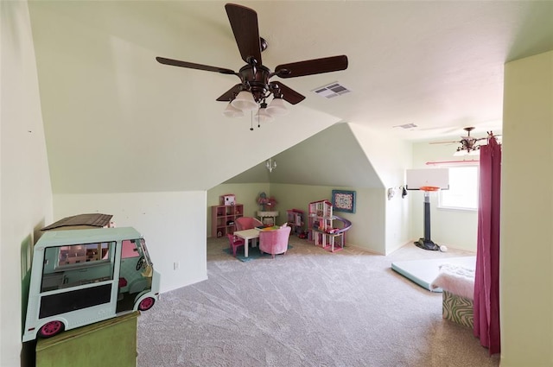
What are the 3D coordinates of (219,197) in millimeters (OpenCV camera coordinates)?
(-1635, 399, 6449)

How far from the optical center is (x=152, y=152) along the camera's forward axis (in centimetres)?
253

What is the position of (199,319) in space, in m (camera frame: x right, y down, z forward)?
(-0.93, 1.62, 2.67)

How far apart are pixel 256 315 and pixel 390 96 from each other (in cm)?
303

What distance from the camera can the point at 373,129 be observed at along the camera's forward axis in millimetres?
4254

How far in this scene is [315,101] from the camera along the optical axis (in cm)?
268

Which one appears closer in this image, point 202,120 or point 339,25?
point 339,25

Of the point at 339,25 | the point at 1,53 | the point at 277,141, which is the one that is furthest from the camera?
the point at 277,141

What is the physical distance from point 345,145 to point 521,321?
3139 millimetres

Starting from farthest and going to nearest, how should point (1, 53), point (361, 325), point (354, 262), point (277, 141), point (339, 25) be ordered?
point (354, 262) → point (277, 141) → point (361, 325) → point (339, 25) → point (1, 53)

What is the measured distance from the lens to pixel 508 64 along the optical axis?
1777 mm

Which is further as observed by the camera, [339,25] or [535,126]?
[535,126]

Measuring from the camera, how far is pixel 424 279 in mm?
3533

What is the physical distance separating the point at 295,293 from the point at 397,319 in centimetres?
132

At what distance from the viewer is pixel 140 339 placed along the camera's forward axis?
91.0 inches

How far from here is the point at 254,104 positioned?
128cm

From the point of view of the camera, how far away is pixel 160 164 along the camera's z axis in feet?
9.02

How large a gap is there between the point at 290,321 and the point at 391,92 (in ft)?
9.26

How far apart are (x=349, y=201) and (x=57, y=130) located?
5106 millimetres

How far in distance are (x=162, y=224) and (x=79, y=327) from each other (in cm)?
221

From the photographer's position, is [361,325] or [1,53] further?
[361,325]

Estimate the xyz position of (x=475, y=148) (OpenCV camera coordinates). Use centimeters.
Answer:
(370, -64, 415)

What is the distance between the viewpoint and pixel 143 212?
314cm
